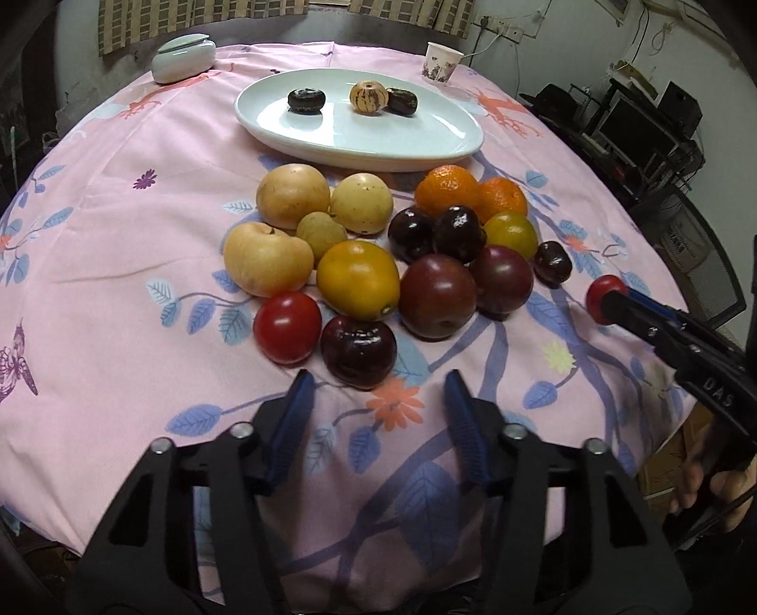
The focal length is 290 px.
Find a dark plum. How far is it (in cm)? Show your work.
Location: (358, 350)
Opposite edges: (319, 347), (396, 359)
Apparent size = sqrt((396 - 319)^2 + (359 - 347)^2) = 78 px
Physical size: about 3.2 cm
Distance = focal length * physical size / apparent size = 290 * 3.2 / 78 = 11.9 cm
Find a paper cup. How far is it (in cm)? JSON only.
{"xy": [443, 60], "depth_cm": 39.2}
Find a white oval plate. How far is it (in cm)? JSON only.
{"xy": [426, 142], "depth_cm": 26.2}
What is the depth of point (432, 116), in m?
0.301
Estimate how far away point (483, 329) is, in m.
0.155
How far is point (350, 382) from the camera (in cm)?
11.8
